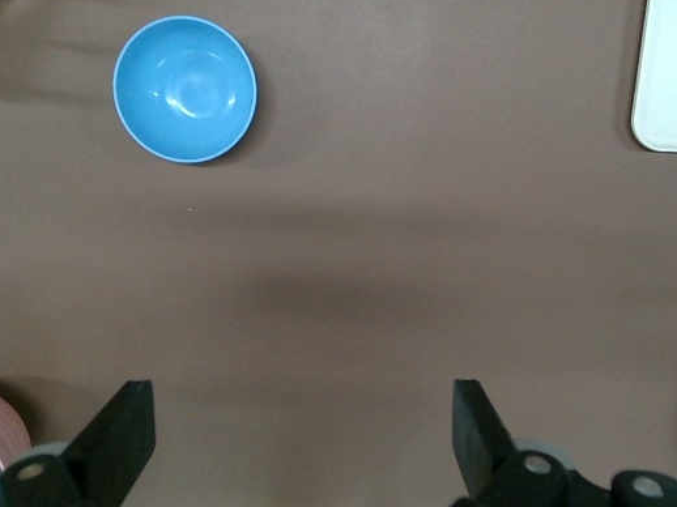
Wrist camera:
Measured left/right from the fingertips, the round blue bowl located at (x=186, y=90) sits 5.6 in left.
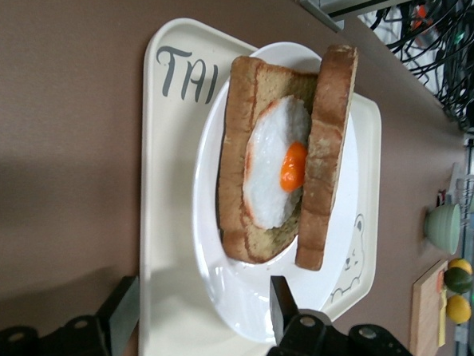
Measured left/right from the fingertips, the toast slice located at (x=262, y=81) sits 1.3 in right.
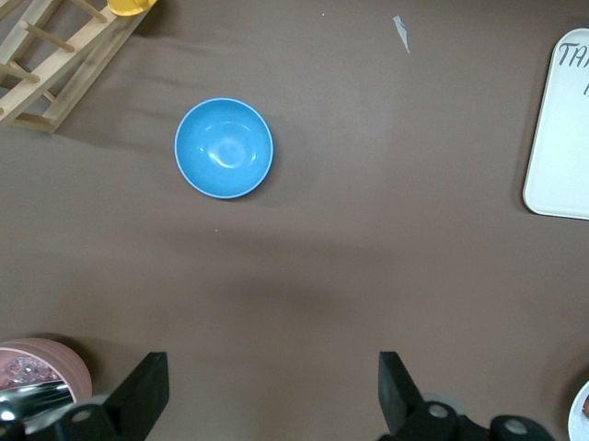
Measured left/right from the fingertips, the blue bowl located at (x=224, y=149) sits 3.9 in left.
